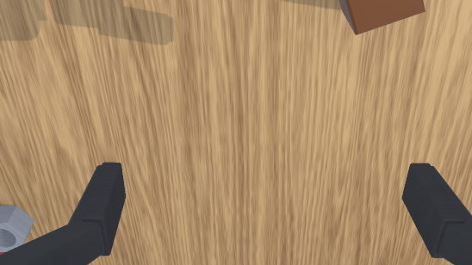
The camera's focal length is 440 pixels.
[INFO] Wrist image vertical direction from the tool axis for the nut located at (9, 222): down
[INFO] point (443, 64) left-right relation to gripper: right
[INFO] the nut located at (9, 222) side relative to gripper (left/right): left
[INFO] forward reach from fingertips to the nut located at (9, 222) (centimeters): 7.9
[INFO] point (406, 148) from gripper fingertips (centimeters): 13.0
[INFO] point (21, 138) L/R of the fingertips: left
